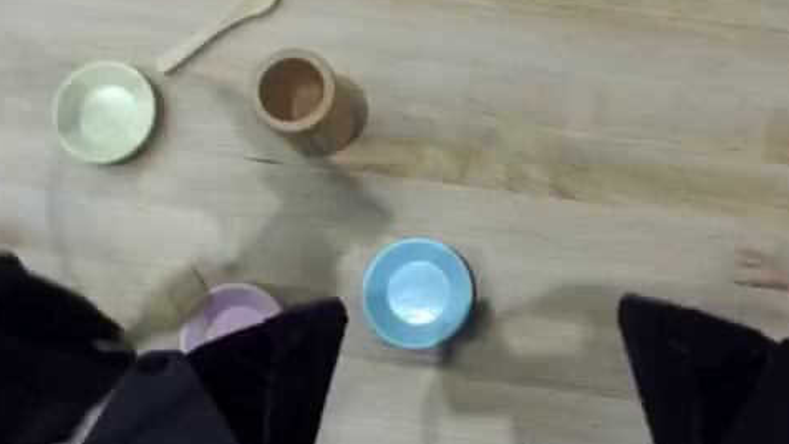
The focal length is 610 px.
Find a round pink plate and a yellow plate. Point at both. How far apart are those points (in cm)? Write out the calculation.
Round pink plate: pixel (239, 304), depth ≈ 43.9 cm
Yellow plate: pixel (106, 96), depth ≈ 46.1 cm
Offset in the image plane ≈ 19.2 cm
Depth offset = 46.1 - 43.9 = 2.2 cm
Straight-line distance = √(offset in the image plane² + depth offset²) = √(19.2² + 2.2²) = 19.3 cm
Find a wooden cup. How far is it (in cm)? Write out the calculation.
Location: (309, 103)
Edge pixels: (261, 63), (352, 140)
Size in the image = √((352 - 261)² + (140 - 63)²) = 119 px
True size ≈ 7.8 cm
Depth = focal length · true size / size in the image = 610 · 7.8 / 119 = 40.0 cm
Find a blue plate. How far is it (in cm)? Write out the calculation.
Location: (420, 294)
Edge pixels: (363, 294), (473, 294)
Size in the image = 473 - 363 = 110 px
True size ≈ 7.8 cm
Depth = focal length · true size / size in the image = 610 · 7.8 / 110 = 43.3 cm
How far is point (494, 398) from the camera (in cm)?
42.7
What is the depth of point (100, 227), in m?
0.456
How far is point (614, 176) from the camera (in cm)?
43.8
